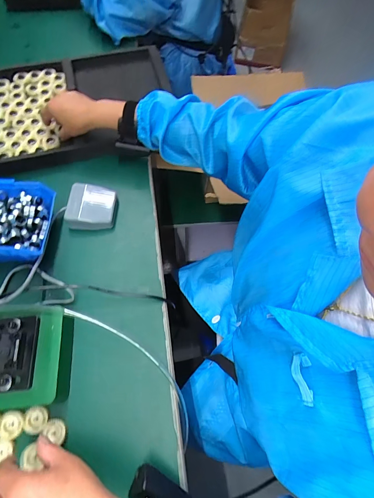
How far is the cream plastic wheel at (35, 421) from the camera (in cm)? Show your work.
Endpoints: (35, 406), (35, 435)
Physical size ≈ 3.8 cm
Size in the image = 435 − 406 = 29 px
Focal length ≈ 280 px
Depth = focal length × physical size ÷ size in the image = 280 × 3.8 ÷ 29 = 36.7 cm
